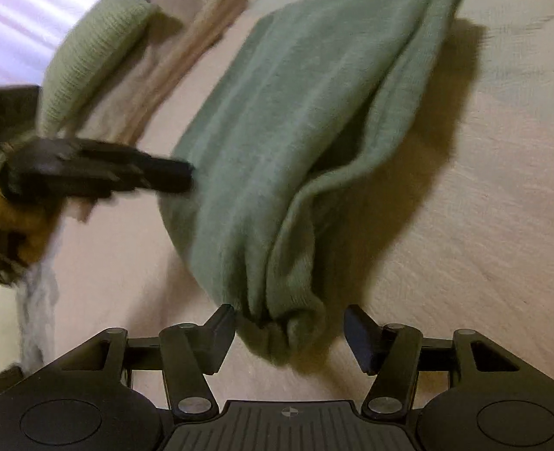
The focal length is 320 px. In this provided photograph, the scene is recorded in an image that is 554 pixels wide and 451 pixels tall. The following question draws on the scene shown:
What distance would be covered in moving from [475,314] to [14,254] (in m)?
0.413

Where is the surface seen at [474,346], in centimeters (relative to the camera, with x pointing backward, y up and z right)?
(-7.7, -3.5, 5.7)

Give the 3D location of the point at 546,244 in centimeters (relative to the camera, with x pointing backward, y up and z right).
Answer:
(-12.8, -0.9, 14.3)

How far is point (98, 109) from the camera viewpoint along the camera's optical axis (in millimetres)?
657

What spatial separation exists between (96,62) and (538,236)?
2.762 ft

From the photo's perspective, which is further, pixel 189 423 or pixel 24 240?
pixel 24 240

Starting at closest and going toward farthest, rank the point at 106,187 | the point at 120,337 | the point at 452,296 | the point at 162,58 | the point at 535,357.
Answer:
the point at 120,337
the point at 535,357
the point at 452,296
the point at 106,187
the point at 162,58

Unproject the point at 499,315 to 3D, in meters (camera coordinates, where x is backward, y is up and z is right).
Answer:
(-0.136, -0.047, 0.117)

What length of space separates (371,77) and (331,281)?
134 millimetres

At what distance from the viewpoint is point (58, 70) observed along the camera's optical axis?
23.93 inches

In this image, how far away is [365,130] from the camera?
182 mm

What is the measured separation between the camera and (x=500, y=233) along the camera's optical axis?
0.490 ft

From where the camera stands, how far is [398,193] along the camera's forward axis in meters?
0.203

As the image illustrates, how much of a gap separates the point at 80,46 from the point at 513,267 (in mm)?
878

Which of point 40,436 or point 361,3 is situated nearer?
point 40,436

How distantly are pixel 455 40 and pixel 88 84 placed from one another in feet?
2.503

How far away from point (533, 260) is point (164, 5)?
0.798m

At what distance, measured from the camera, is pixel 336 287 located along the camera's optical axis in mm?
210

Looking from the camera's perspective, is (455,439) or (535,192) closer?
(455,439)

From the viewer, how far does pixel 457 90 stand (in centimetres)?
19.6

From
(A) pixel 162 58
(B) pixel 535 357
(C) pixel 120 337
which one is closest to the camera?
(C) pixel 120 337

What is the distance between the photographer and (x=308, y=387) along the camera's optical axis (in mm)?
194

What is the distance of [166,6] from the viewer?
1.917ft
